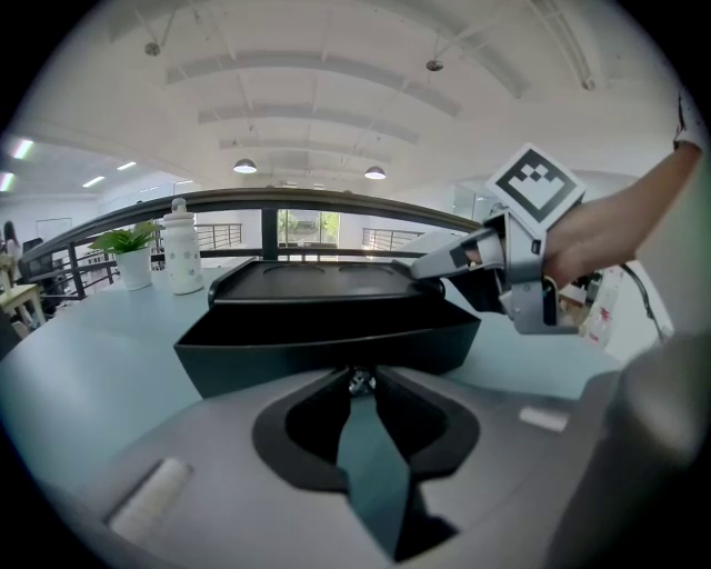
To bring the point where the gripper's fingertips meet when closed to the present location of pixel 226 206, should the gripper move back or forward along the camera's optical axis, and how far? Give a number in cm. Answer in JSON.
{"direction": "forward", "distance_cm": 37.2}

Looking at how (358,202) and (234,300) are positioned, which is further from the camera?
(358,202)

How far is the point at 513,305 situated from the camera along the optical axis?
0.386 feet

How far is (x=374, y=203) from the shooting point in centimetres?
65.5

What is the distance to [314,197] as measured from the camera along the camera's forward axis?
1.880ft

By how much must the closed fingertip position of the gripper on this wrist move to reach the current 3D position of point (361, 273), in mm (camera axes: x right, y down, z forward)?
(-5, -67, 115)

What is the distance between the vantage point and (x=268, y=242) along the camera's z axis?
0.587 m

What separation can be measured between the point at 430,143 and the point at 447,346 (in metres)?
5.356

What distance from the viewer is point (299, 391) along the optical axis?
68 millimetres

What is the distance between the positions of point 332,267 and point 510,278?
8.39 inches

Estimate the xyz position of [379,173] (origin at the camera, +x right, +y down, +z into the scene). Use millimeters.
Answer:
(516, -2855, 3852)

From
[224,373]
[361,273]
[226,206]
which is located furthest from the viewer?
[226,206]

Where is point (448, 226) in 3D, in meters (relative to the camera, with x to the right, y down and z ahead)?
(0.489, -0.321, 0.833)

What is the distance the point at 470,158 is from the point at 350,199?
4.146 meters

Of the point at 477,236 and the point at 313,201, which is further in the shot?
the point at 313,201

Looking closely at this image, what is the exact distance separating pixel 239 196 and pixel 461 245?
0.682m

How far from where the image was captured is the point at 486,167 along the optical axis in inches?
102.42

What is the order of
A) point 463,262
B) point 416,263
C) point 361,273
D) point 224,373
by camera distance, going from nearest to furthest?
point 224,373, point 463,262, point 416,263, point 361,273

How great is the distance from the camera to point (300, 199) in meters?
0.559

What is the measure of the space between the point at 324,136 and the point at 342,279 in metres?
5.392

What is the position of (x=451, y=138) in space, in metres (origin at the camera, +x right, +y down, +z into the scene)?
(2.197, -3.488, 2.930)

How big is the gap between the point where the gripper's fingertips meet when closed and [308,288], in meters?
0.094

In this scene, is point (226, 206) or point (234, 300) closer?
point (234, 300)

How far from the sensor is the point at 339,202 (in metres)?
0.607

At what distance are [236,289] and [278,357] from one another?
8.8cm

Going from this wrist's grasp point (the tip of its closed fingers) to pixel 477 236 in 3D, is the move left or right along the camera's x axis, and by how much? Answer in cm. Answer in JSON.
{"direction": "right", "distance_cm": 9.4}

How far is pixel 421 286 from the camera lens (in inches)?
7.65
